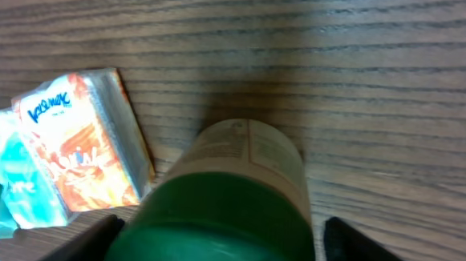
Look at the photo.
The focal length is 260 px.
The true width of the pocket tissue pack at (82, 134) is 2.3 in.
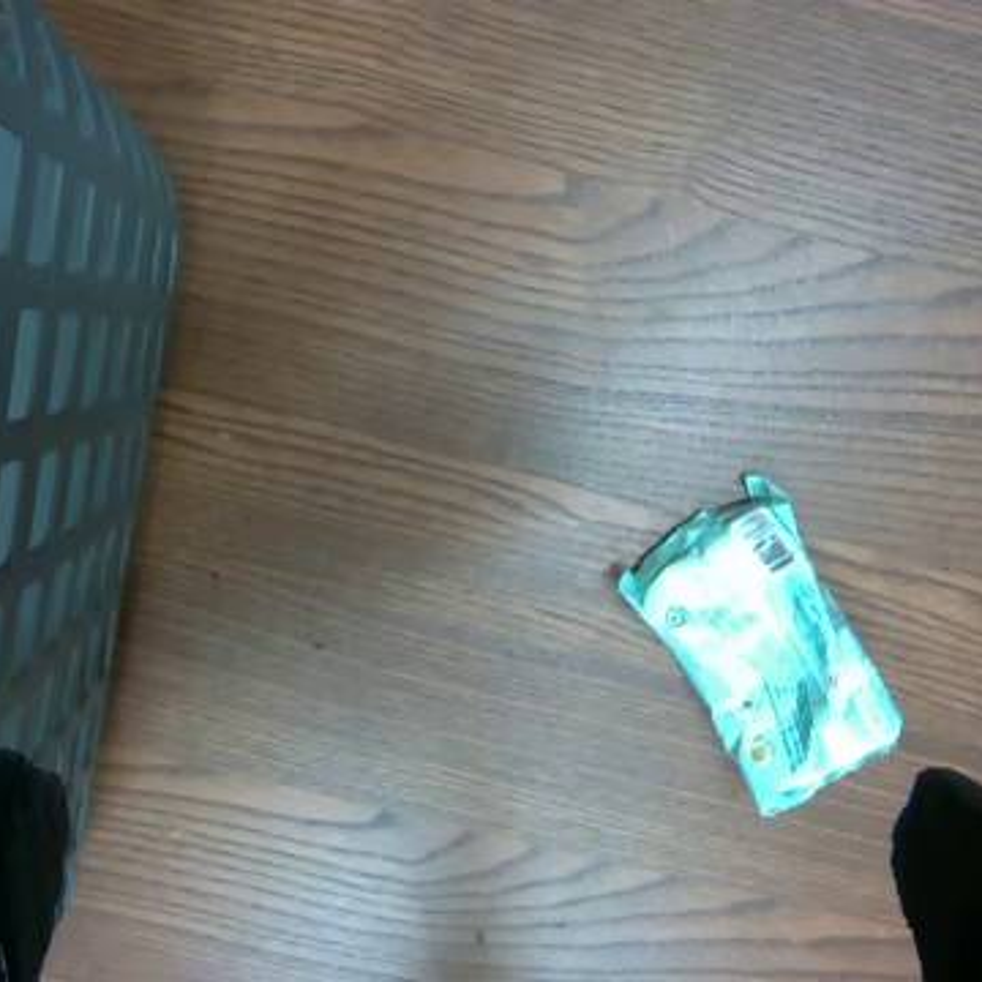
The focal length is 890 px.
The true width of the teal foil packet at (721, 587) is 2.5 in.
